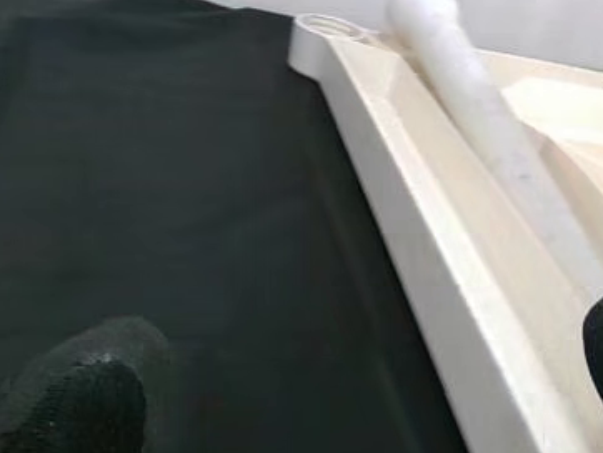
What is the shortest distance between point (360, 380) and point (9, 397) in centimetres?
18.7

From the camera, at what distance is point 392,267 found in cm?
31.5

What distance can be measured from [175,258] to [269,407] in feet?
0.290

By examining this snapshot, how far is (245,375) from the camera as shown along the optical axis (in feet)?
0.790

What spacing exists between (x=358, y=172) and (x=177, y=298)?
0.129 m

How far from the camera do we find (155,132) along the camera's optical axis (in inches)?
15.28

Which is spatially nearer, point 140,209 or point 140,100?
point 140,209

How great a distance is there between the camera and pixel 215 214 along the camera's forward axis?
32.7 cm

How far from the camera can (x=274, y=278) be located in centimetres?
29.3

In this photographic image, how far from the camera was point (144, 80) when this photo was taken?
447 mm

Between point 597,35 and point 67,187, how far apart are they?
0.609 meters

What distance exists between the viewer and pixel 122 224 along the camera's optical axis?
1.001 ft

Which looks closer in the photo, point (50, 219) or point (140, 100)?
point (50, 219)

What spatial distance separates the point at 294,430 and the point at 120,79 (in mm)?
294

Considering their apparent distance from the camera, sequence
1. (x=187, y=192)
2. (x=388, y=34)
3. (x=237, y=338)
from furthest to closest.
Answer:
1. (x=388, y=34)
2. (x=187, y=192)
3. (x=237, y=338)

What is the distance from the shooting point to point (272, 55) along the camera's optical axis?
53.4 centimetres

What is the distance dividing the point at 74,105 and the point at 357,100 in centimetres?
16.2

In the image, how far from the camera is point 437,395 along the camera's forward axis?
250 millimetres

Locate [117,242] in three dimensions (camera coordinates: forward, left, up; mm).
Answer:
(292, 78, -7)

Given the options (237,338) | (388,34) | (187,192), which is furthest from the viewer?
(388,34)

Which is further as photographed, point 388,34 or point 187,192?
point 388,34

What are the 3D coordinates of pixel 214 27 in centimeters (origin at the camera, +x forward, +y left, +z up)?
(53.9, 6.8, 15.5)

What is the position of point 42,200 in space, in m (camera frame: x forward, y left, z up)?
(0.308, 0.115, 0.011)
